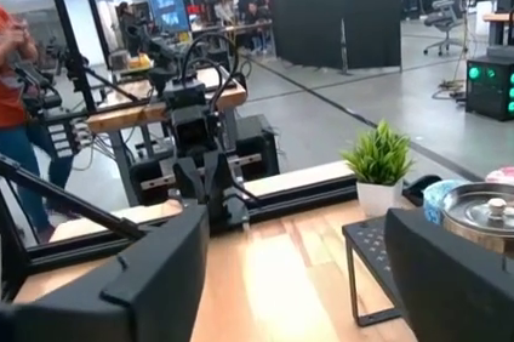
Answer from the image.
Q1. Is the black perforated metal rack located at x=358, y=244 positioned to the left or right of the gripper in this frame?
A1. Right.

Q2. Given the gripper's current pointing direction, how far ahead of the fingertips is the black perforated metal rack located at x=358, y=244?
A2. 0.258 meters.

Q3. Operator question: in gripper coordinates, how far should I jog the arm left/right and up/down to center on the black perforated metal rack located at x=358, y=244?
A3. 0.087 meters to the right, then 0.171 meters down.

